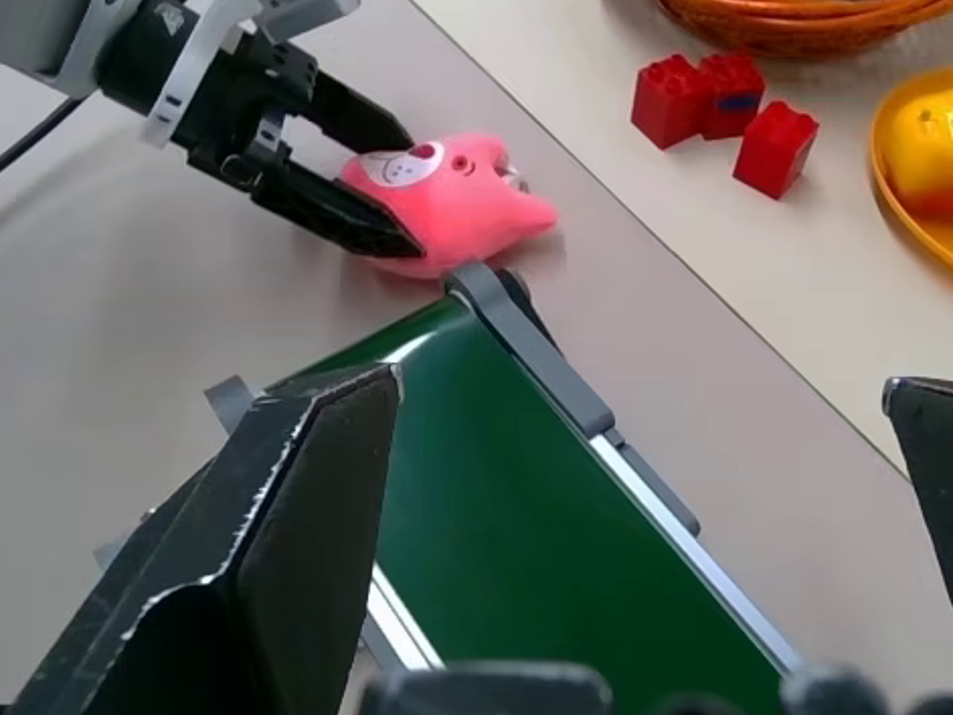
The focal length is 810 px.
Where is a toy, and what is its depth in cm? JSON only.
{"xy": [782, 134], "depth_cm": 43.0}
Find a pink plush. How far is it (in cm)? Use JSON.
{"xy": [452, 191], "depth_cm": 36.7}
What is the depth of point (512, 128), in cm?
46.8
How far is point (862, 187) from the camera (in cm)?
46.6
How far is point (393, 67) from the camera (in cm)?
49.1
